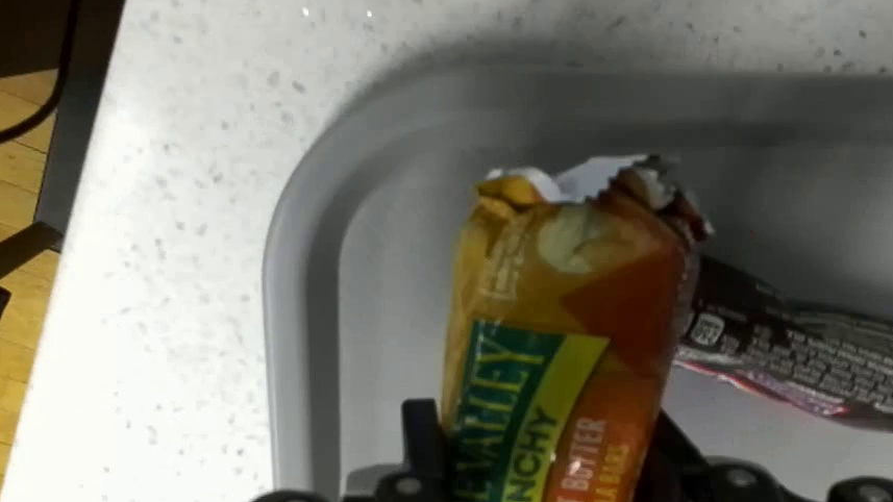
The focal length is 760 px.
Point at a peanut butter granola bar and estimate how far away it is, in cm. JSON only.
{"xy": [567, 393], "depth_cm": 13.9}
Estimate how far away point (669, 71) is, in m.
0.201
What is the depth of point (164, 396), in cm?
23.2
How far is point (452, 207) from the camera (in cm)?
21.1
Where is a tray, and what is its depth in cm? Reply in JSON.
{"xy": [304, 310], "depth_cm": 20.6}
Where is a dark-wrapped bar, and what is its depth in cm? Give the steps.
Pixel: (817, 361)
Edges: (801, 409), (835, 307)
Size in the image = sqrt((835 - 801)^2 + (409 - 307)^2) = 108 px
Real size: about 2.9 cm
Distance from the camera = focal length * real size / size in the image = 760 * 2.9 / 108 = 20.4 cm
